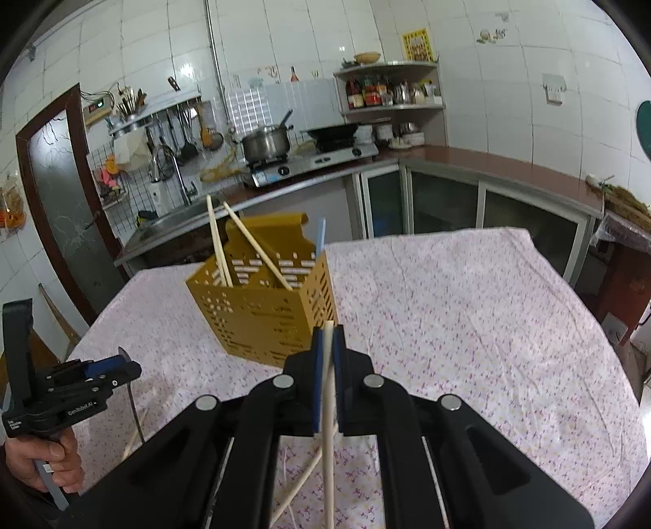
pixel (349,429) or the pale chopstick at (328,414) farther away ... pale chopstick at (328,414)
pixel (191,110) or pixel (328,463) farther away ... pixel (191,110)
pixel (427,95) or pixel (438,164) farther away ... pixel (427,95)
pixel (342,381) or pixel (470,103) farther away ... pixel (470,103)
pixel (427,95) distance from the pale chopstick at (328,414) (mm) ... 1906
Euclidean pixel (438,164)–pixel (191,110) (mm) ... 1413
